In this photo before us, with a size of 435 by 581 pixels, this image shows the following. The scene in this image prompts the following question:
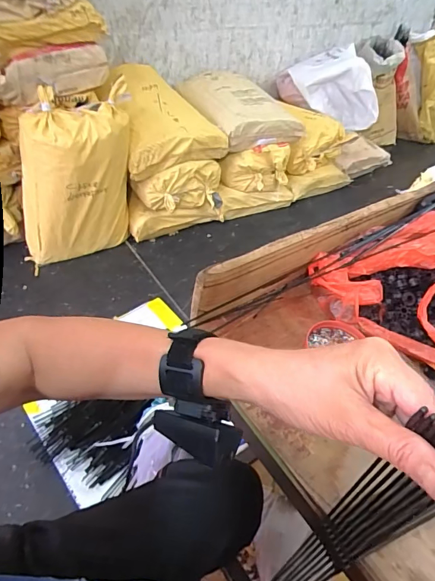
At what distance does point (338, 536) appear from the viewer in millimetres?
350

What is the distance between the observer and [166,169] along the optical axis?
167.1cm

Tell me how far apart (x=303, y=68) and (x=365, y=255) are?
87.13 inches

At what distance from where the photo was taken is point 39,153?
4.451 ft

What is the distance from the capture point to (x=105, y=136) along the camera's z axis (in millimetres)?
1424

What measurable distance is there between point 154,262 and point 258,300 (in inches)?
50.04

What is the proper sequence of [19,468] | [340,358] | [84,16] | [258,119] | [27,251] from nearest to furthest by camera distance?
[340,358], [19,468], [84,16], [27,251], [258,119]

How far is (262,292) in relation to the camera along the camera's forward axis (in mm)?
565

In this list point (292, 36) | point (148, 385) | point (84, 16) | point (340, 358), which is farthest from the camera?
point (292, 36)

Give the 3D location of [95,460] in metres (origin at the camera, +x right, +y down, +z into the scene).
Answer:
(-0.338, 0.471, 1.092)

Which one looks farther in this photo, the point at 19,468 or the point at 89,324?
the point at 19,468

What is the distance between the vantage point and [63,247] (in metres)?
1.634

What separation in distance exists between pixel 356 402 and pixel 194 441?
130 mm

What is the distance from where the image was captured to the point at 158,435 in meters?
0.672

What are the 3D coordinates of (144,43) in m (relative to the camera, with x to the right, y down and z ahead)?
(-0.357, -1.209, 1.930)

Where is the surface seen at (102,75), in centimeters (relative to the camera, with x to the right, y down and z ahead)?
(-45.6, -85.2, 155.9)

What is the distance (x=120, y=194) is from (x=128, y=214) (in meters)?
0.162

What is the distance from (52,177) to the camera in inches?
55.82

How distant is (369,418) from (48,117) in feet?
4.800

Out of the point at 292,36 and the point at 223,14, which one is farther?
the point at 292,36

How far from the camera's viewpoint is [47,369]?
0.316 metres

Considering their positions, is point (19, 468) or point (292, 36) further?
point (292, 36)

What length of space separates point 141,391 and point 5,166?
1489mm
